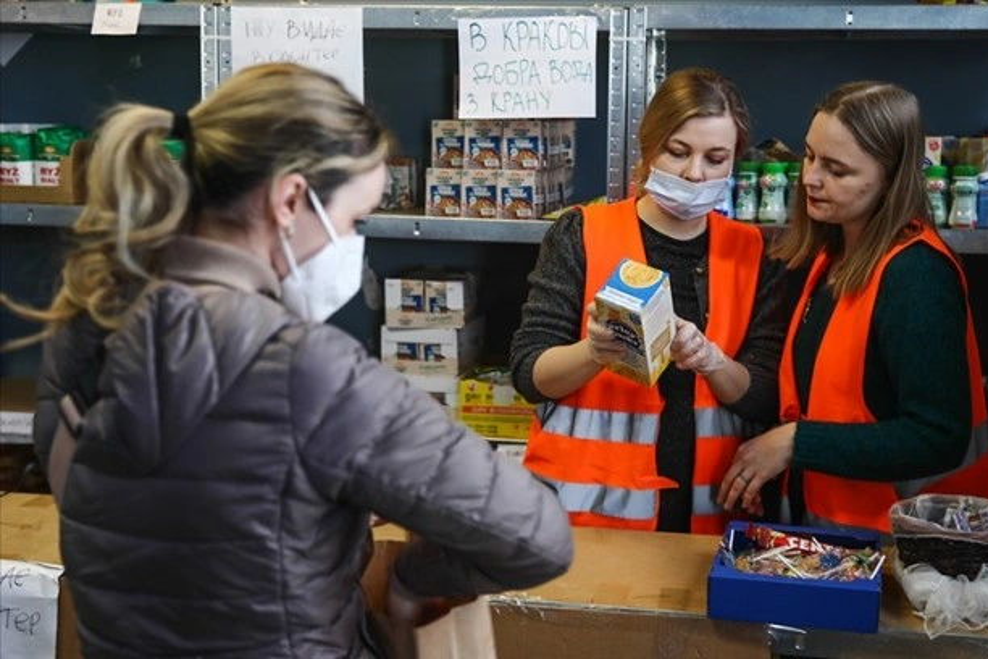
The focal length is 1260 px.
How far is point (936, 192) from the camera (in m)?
2.754
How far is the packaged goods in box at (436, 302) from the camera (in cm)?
310.7
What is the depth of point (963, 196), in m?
2.729
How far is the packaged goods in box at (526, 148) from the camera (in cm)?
294.5
